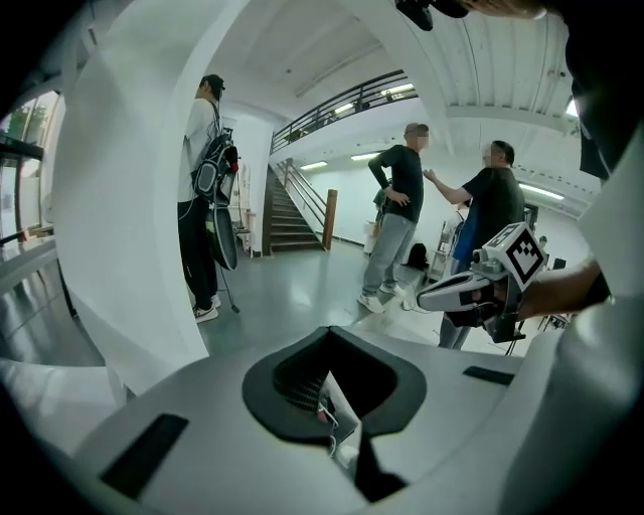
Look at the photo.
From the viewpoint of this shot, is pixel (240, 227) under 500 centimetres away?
yes
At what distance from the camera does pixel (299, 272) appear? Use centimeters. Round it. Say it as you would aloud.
one hundred ninety centimetres
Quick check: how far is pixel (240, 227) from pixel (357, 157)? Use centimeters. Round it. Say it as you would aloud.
two hundred ninety-two centimetres
